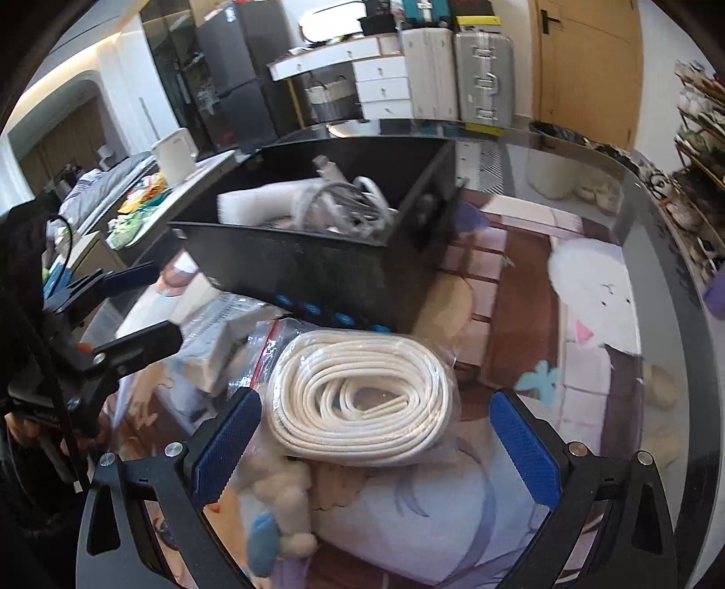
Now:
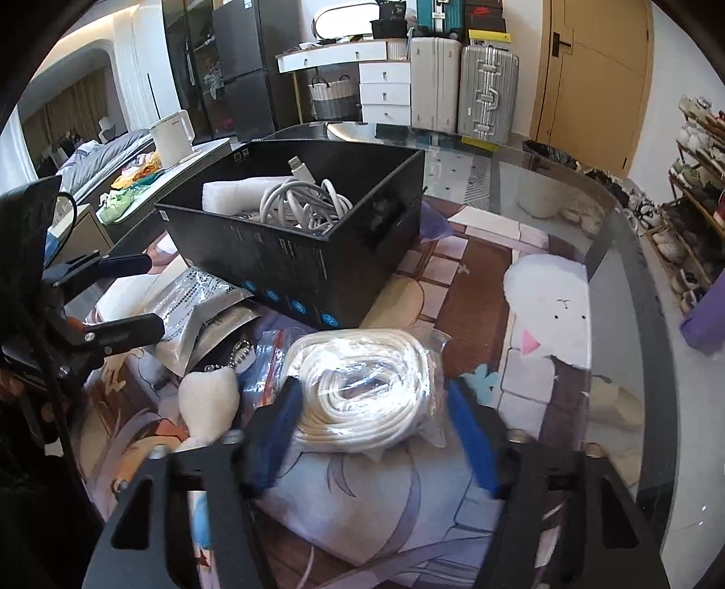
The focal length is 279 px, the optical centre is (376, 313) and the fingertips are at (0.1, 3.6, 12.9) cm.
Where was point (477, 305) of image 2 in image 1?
[527, 299]
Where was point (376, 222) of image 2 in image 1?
[420, 219]
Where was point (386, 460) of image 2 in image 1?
[458, 474]
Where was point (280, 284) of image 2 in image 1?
[322, 296]
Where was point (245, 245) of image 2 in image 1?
[279, 256]
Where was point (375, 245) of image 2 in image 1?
[425, 244]
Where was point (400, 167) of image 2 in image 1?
[437, 158]
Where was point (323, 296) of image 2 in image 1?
[372, 304]
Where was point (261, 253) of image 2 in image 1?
[299, 264]
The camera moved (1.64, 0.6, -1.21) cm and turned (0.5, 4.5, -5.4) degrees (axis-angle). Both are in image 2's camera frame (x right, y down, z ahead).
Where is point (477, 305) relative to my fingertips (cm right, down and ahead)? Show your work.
Same point in image 1: (527, 299)
Lens distortion: too large to triangulate
Depth: about 17.7 cm
Right of the camera: about 6.7 cm
Down from the camera: about -0.5 cm
From the fingertips = (right, down, depth) - fingertips = (6.7, -0.5, 17.7) - (0.1, 3.6, 12.9) = (6.6, -4.1, 4.8) cm
Would closing now pinch that exact spot? no
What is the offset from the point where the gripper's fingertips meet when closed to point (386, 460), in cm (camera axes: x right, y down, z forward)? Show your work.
Same point in image 1: (458, 474)
Lens distortion: too large to triangulate
Depth: about 12.1 cm
Right of the camera: about 0.5 cm
Down from the camera: about 7.1 cm
From the fingertips = (right, down, depth) - fingertips = (0.5, 7.1, 12.1) - (0.1, 3.6, 12.9) = (0.4, 3.5, -0.8) cm
Would closing now pinch that exact spot? no
